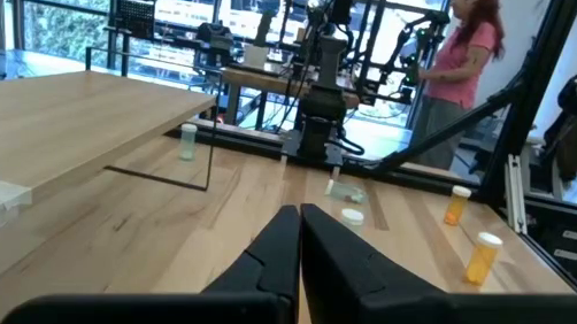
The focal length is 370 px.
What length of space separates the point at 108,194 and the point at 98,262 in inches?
6.01

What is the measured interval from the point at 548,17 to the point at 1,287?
866 millimetres

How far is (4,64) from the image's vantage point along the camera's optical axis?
364.1 cm

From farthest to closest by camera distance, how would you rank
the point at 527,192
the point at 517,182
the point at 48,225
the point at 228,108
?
the point at 228,108, the point at 527,192, the point at 517,182, the point at 48,225

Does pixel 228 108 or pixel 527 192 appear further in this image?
pixel 228 108

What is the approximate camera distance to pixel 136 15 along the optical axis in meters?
3.897

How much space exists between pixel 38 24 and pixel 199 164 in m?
4.502

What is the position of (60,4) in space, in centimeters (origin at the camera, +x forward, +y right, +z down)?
(388.1, -251.3, -174.2)

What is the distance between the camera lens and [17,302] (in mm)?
292

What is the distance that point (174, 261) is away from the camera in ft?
1.280

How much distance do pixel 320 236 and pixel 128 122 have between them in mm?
284

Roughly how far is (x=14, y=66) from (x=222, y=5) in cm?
228.1

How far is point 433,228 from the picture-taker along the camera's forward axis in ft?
2.016

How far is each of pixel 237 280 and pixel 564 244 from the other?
91.8 centimetres

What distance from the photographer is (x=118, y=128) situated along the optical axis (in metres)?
0.301

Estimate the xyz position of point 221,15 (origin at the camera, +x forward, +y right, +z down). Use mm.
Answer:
(3884, -717, -1556)

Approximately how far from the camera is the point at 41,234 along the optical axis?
0.378 m

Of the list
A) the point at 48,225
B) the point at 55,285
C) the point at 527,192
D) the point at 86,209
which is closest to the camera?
the point at 55,285

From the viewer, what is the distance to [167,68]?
13.116ft

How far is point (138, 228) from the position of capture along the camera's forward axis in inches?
17.06

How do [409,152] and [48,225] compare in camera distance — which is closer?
[48,225]

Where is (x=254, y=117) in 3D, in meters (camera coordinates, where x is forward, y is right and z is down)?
(2.897, -0.268, -0.346)
